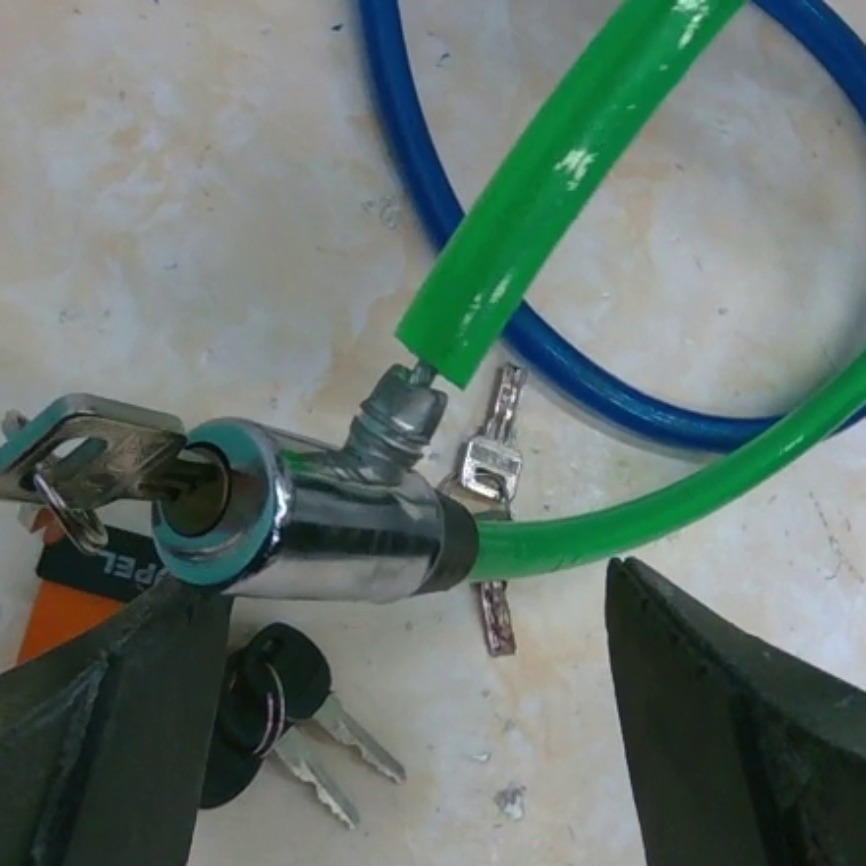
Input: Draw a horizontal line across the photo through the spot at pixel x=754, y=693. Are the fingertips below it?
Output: No.
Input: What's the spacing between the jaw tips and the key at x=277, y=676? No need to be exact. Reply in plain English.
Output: Roughly 3 inches.
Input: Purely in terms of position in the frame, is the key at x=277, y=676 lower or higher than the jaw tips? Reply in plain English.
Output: In the frame, the key at x=277, y=676 appears lower than the jaw tips.
